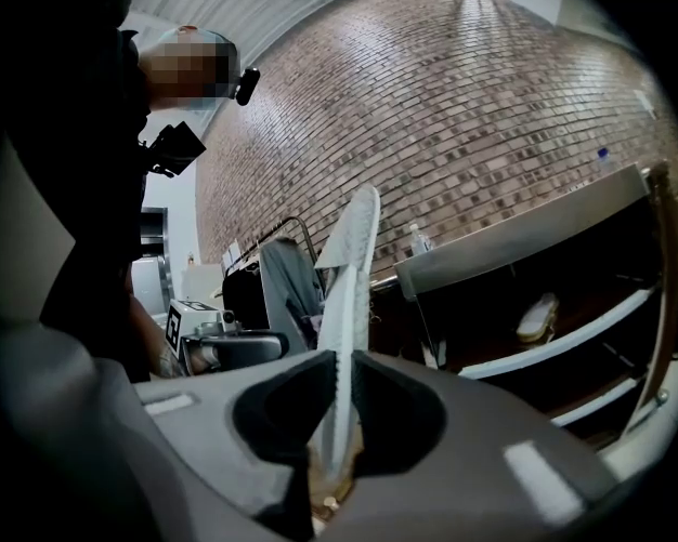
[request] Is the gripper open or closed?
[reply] The gripper is closed on a pale, flat item.
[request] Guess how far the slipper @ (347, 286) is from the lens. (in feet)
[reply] 0.4 ft
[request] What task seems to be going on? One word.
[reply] Tidying
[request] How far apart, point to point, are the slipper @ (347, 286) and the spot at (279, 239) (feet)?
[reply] 2.4 ft
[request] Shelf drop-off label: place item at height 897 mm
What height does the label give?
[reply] The label gives a height of 897 mm.
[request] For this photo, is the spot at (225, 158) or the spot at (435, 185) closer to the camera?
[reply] the spot at (435, 185)
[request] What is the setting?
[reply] It is an indoor room with a brick-patterned wall, a shelf unit and a clothes rack.
